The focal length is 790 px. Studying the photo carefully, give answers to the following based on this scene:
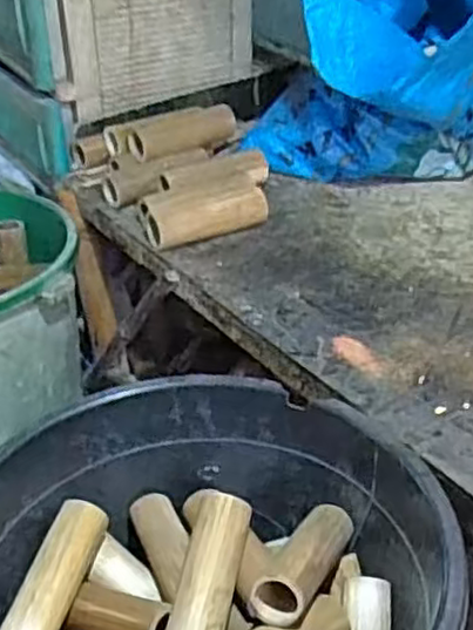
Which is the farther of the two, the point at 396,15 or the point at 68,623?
the point at 396,15

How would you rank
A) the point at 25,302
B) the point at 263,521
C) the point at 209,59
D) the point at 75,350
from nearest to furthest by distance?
the point at 263,521
the point at 25,302
the point at 75,350
the point at 209,59

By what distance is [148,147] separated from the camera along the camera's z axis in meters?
1.310

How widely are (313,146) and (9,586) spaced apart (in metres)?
0.847

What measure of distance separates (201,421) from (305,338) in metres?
0.166

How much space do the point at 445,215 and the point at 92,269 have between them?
626 mm

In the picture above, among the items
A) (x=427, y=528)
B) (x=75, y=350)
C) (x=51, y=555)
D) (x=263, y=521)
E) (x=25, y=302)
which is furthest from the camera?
(x=75, y=350)

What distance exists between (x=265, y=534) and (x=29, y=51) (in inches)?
35.56

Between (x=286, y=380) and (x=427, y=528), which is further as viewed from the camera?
(x=286, y=380)

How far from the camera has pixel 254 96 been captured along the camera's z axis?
160.6 centimetres

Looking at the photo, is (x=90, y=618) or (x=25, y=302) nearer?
(x=90, y=618)

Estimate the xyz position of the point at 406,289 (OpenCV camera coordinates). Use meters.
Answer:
(0.232, -0.035, 1.087)

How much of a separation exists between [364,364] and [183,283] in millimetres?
313

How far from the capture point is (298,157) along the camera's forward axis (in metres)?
1.363

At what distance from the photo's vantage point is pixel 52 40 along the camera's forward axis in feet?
4.534

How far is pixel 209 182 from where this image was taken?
126.9 centimetres

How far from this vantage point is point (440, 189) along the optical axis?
1.355 metres

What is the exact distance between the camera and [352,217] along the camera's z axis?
127.6 cm

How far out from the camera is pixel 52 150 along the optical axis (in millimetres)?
1471

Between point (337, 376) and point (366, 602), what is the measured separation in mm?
256

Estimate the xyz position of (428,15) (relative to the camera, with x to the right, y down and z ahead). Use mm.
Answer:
(317, -490, 1348)

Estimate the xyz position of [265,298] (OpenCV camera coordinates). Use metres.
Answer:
(0.039, -0.021, 1.061)

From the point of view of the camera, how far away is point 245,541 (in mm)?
856
